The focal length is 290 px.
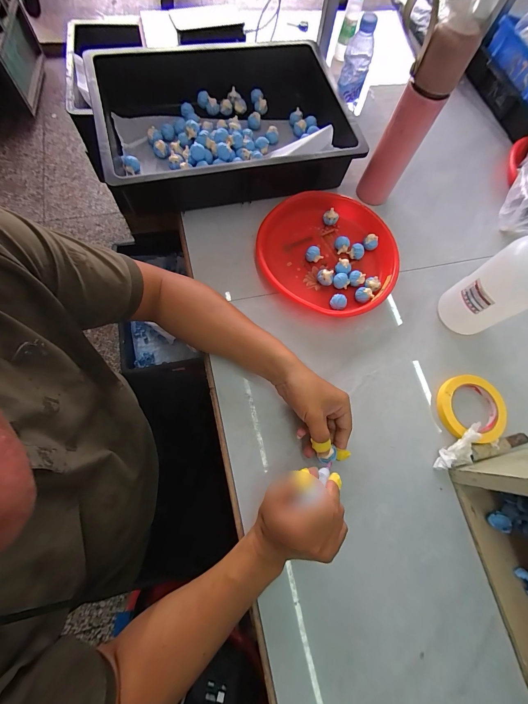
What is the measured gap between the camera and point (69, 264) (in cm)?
32.5

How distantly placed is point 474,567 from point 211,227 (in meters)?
0.69

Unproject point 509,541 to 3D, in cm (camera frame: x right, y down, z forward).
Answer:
(34.6, 26.7, 40.8)

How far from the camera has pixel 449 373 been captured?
0.49 meters

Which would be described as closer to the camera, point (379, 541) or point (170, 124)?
point (379, 541)

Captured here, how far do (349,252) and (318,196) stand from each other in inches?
4.94

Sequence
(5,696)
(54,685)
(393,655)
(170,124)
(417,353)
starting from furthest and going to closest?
(170,124)
(417,353)
(393,655)
(54,685)
(5,696)

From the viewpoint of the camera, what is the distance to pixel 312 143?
0.54 metres

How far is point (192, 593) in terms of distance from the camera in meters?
0.36

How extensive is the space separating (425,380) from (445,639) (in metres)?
0.35

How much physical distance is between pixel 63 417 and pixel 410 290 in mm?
578

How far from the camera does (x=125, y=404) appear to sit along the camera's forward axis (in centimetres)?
48.8

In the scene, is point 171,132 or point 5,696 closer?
point 5,696

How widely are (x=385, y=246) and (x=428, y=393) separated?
0.896ft

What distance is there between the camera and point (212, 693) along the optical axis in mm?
489

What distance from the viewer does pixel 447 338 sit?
517 millimetres

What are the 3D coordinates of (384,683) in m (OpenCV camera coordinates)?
(0.151, 0.416, 0.363)

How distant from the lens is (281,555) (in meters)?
0.35

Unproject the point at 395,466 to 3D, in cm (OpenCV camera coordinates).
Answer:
(20.3, 17.6, 44.7)

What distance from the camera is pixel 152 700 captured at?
30.9 centimetres

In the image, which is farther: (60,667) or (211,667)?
(211,667)

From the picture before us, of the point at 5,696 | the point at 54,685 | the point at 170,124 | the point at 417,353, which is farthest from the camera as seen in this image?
the point at 170,124

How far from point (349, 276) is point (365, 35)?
1.547 feet
